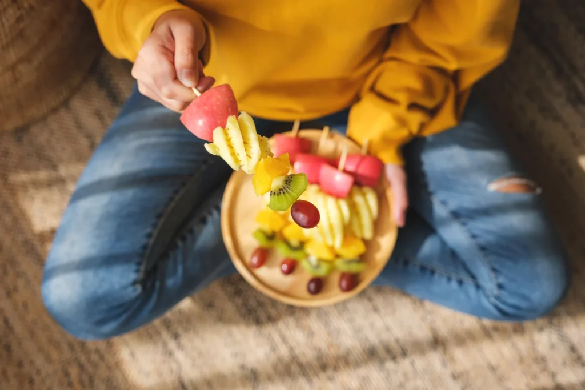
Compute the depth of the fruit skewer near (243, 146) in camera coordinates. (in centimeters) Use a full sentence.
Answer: The fruit skewer near (243, 146) sits 63.6cm from the camera.
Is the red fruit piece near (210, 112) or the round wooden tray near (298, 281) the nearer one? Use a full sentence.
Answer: Checking the red fruit piece near (210, 112) against the round wooden tray near (298, 281), the one with less depth is the red fruit piece.
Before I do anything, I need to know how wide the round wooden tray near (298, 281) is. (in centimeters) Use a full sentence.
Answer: The round wooden tray near (298, 281) has a width of 25.0cm.
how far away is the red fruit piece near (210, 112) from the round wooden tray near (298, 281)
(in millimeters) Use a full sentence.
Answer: A straight line from the round wooden tray near (298, 281) to the red fruit piece near (210, 112) would be 411mm long.
